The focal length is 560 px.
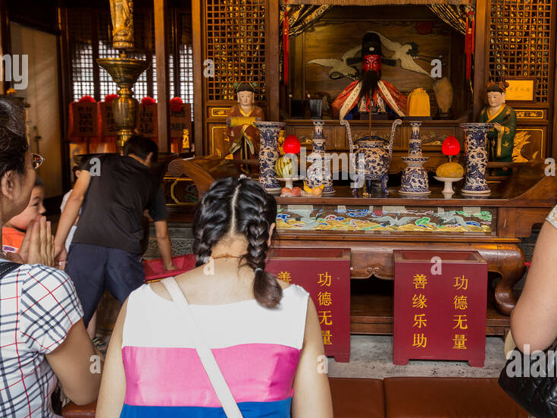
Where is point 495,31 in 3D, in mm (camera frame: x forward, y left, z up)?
(6044, -2429, 1978)

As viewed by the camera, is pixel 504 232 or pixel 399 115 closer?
pixel 504 232

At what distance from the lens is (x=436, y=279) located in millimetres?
3149

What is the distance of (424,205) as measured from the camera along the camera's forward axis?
366 centimetres

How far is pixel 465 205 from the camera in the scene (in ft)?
11.8

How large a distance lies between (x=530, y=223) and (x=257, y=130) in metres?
2.96

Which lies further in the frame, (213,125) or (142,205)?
(213,125)

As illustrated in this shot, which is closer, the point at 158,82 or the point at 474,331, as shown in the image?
the point at 474,331

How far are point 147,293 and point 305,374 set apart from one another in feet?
1.11

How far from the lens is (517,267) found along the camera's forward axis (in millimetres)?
3482

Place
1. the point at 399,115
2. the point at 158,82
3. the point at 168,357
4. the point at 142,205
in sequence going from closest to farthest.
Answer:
the point at 168,357 < the point at 142,205 < the point at 158,82 < the point at 399,115

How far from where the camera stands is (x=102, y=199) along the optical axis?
303 cm

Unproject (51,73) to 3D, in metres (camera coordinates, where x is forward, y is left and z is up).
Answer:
(9.62, 3.75, 2.25)

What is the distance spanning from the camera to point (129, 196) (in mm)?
3067

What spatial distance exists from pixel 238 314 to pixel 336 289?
7.49 ft

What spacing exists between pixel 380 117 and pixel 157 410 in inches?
255

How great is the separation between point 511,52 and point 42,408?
6.16 metres

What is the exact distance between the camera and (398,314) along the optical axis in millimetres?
3233

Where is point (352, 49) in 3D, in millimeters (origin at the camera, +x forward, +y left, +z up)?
(7987, -1070, 2295)

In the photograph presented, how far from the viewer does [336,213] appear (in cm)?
377

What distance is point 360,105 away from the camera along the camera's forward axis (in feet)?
23.2

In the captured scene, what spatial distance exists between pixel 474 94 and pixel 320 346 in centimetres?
541

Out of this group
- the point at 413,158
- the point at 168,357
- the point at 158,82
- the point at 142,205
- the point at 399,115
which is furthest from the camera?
the point at 399,115
